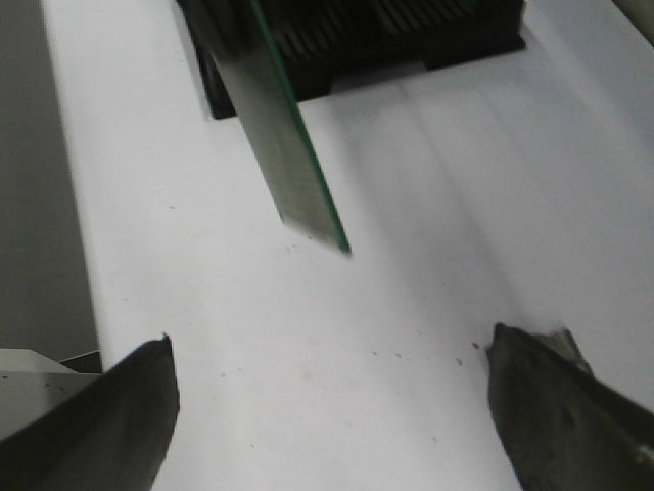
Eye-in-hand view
What would it take, sideways and vertically, for the arm to point at the green board near (232, 28), in mm? No need to be exact. Reply in plain English.
Answer:
Along its own axes, the gripper should go toward the green board near (232, 28) by 33 mm left and 76 mm up.
How far does the camera sit from the green board near (232, 28), in mm? No need to be exact. Reply in plain English.
Answer:
The z-distance from the camera to the green board near (232, 28) is 162 mm.
